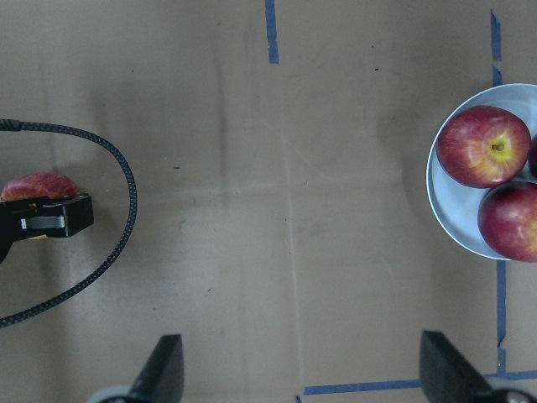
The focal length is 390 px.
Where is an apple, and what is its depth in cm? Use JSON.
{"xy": [483, 144], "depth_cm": 34.9}
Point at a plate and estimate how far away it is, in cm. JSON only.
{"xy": [456, 201], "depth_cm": 41.6}
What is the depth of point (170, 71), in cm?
41.6
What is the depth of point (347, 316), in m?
0.44
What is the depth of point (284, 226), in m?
0.43
